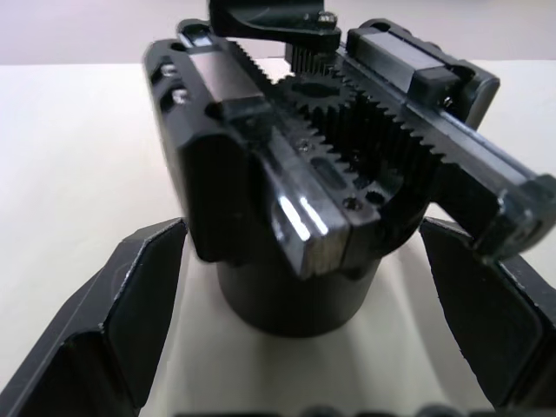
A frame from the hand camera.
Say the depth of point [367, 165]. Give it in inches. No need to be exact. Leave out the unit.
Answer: 3
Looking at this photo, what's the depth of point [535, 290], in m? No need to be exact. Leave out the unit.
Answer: 0.06
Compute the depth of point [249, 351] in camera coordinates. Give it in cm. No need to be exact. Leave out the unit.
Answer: 9
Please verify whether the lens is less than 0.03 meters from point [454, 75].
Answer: No
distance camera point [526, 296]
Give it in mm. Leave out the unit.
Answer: 60
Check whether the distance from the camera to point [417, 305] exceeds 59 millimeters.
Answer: Yes
